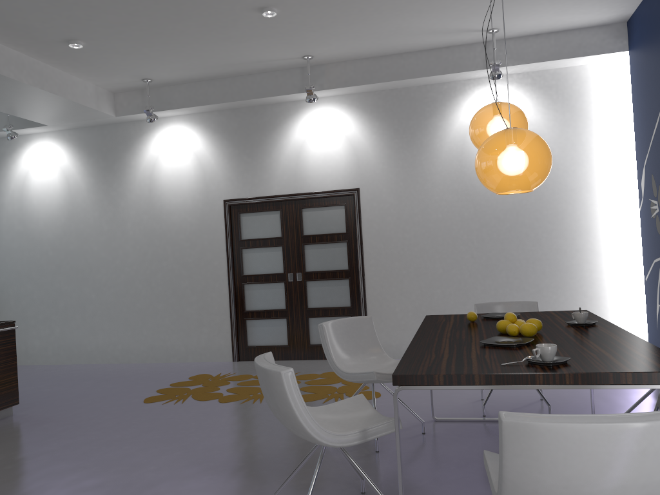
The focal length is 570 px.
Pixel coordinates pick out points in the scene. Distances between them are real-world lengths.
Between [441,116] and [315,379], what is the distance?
3.31 meters

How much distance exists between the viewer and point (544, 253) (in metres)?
6.39

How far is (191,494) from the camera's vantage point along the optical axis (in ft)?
10.4

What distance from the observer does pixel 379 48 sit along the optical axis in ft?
20.5

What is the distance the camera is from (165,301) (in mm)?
7469

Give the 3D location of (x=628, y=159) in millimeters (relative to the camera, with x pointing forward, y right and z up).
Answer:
(6191, 3229, 953)

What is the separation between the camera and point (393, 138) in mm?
6777

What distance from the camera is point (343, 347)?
4116 millimetres

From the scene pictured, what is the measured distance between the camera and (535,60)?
612cm

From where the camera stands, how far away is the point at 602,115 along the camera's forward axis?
625cm

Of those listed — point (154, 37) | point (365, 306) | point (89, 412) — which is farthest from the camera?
point (365, 306)

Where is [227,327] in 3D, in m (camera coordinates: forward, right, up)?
(7.27, -1.30, -1.02)

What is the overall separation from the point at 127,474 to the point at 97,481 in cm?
17

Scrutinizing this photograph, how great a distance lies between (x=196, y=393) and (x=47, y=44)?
3.71 metres

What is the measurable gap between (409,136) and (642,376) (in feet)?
16.3

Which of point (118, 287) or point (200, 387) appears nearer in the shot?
point (200, 387)

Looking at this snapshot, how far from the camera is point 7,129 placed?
7245 millimetres

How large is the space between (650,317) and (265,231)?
4.39 meters

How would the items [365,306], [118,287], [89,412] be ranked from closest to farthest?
[89,412] → [365,306] → [118,287]

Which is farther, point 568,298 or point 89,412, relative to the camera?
point 568,298

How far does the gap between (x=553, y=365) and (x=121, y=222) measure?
6.52m

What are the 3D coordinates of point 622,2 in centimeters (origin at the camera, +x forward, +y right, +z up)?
(542, 278, 232)

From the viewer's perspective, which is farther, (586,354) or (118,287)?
(118,287)
